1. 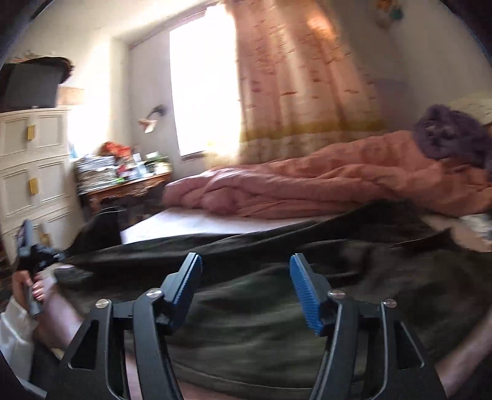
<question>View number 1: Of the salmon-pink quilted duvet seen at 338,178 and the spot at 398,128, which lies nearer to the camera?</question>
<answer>the salmon-pink quilted duvet seen at 338,178</answer>
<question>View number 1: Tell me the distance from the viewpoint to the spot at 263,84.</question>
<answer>1313 millimeters</answer>
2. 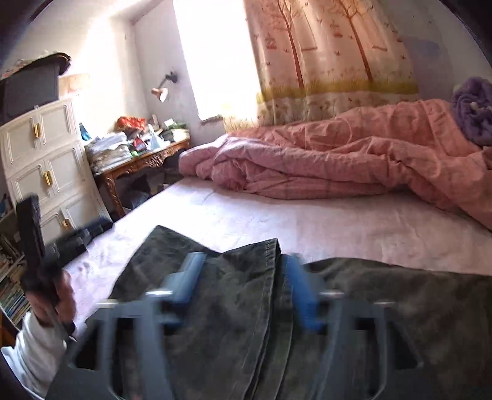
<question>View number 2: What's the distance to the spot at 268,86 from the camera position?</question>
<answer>1119 millimeters</answer>
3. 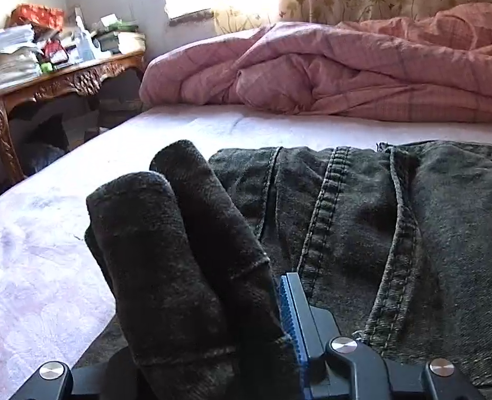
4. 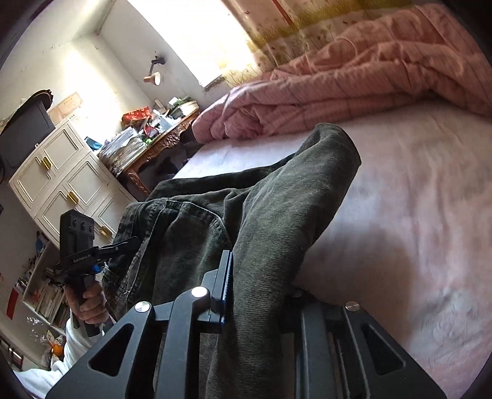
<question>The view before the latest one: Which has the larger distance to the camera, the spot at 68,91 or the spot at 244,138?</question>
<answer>the spot at 68,91</answer>
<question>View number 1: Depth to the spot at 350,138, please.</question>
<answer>1226 millimeters</answer>
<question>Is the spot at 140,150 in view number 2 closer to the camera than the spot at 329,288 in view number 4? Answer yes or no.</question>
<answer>no</answer>
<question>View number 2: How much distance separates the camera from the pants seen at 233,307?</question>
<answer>220 millimeters</answer>
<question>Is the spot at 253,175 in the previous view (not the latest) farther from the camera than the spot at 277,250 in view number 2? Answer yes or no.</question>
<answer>no</answer>
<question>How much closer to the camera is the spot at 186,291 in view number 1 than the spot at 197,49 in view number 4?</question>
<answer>965 millimeters</answer>
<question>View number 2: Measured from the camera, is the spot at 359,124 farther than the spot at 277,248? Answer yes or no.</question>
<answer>yes</answer>
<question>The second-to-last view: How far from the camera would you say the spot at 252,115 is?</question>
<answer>616 millimeters</answer>
